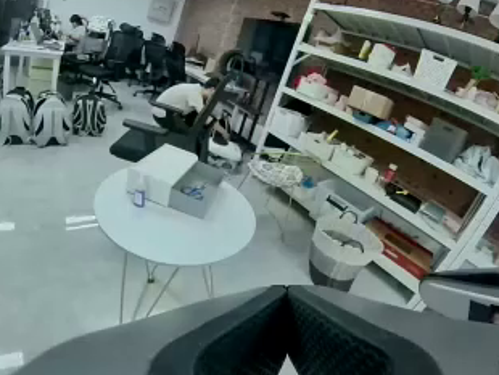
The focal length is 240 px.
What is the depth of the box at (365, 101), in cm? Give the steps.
Real size ≈ 32.0 cm
Endpoints: (349, 94), (389, 111)
Size in pixels = √((389 − 349)² + (111 − 94)²) = 43 px
Distance = focal length × real size / size in pixels = 240 × 32.0 / 43 = 178.6 cm
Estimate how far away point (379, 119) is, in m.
1.78
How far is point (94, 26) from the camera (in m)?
2.96
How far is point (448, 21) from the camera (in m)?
1.78
